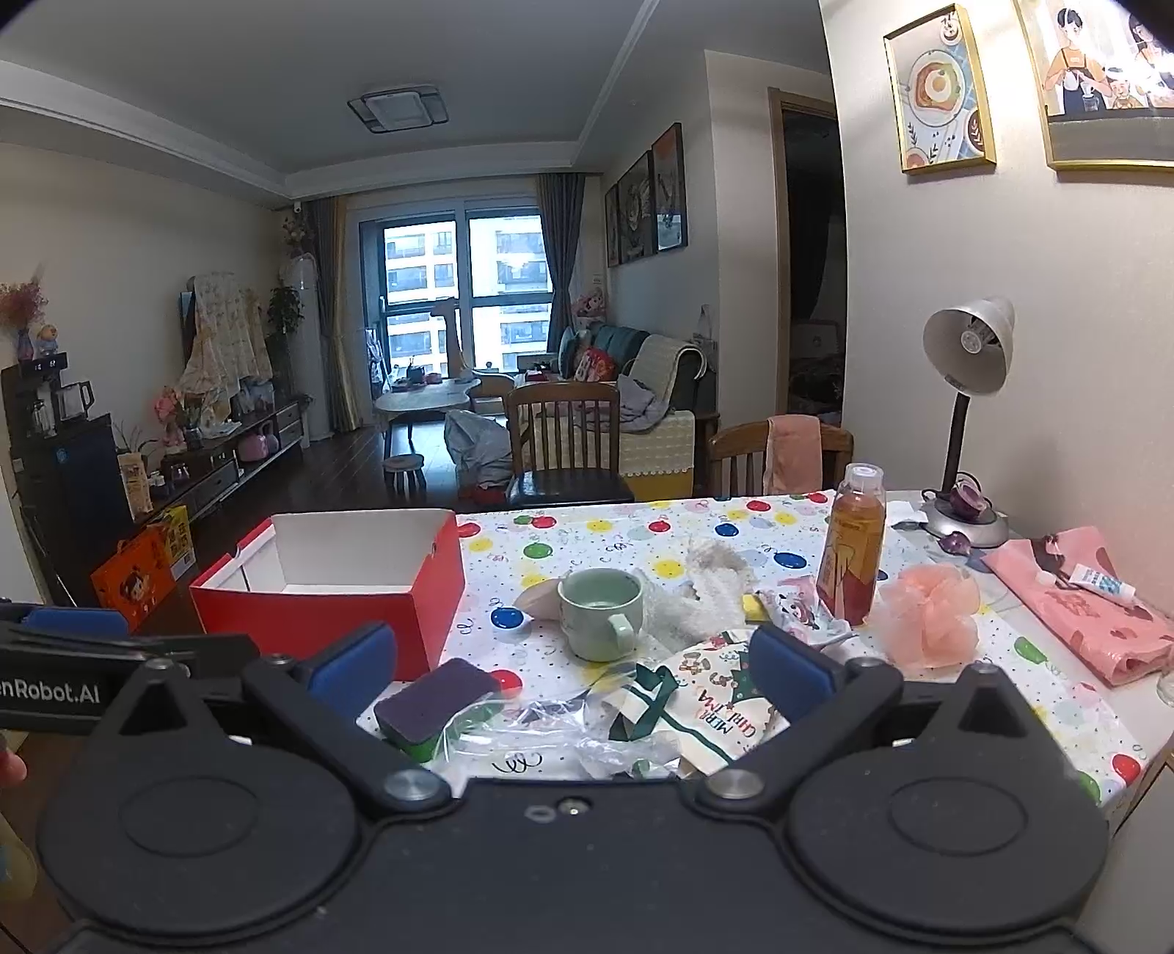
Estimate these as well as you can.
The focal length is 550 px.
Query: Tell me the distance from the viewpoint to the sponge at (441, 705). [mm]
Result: The camera is 439 mm from the sponge at (441, 705).
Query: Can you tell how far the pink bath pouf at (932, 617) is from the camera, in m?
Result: Approximately 0.458 m.
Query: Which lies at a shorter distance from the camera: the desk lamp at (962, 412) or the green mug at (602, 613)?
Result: The green mug is the nearer one.
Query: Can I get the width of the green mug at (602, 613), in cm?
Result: Close to 8.1 cm.
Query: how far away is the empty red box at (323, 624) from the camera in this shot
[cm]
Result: Close to 48.8 cm.
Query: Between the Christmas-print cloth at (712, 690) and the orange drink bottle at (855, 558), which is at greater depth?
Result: It's the orange drink bottle.
